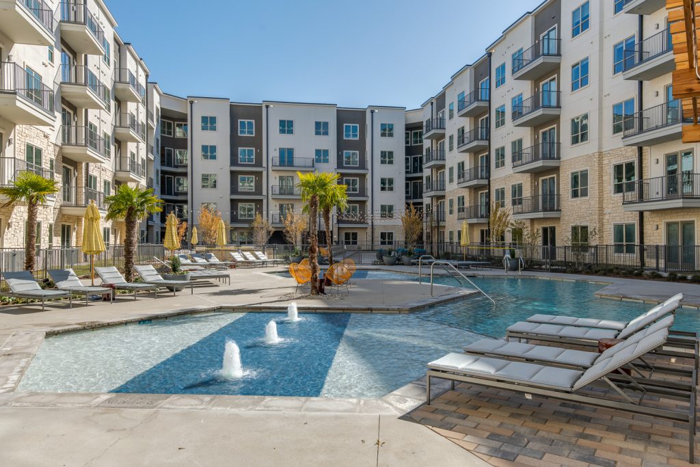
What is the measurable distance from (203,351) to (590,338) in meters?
5.89

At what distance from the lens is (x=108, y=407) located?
4.54 meters

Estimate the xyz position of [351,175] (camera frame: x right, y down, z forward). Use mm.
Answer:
(193, -6573, 51344)

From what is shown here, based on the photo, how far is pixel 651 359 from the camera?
6266mm

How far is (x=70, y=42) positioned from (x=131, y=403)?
90.2ft

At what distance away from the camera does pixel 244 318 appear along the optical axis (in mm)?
10516

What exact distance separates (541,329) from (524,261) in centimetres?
2030

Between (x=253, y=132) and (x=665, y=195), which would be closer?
(x=665, y=195)

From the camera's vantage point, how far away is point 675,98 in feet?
18.9

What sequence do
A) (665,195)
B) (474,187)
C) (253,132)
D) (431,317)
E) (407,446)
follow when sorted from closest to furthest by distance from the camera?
(407,446) → (431,317) → (665,195) → (474,187) → (253,132)

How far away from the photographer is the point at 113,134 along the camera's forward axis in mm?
32438

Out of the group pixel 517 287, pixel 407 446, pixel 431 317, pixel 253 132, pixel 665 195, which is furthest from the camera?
pixel 253 132

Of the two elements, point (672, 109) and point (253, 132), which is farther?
point (253, 132)

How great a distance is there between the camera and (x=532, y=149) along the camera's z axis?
30391mm

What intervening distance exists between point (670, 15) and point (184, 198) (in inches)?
2001

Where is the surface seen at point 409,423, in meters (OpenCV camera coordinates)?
(0.54, 1.71, 4.07)

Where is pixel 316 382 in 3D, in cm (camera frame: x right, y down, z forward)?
(-44, 194, 591)

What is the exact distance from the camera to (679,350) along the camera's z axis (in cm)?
697

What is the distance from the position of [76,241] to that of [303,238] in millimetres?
22863

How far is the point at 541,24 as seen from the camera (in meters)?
30.3

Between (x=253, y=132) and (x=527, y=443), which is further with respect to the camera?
(x=253, y=132)

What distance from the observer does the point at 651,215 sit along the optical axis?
22.3 meters

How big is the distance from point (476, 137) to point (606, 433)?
3576 centimetres
